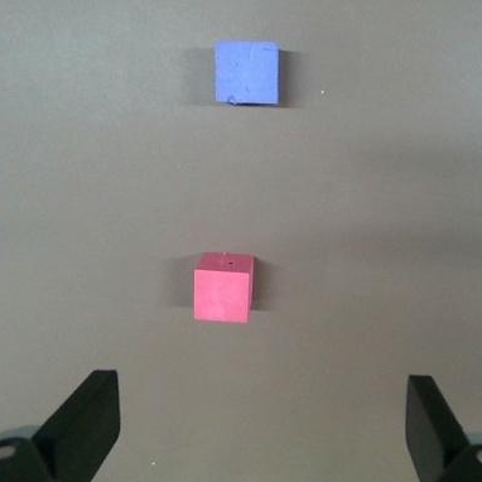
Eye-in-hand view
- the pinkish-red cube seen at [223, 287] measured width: 0.065 m
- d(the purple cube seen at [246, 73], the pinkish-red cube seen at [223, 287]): 0.226 m
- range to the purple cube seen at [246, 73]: 0.485 m
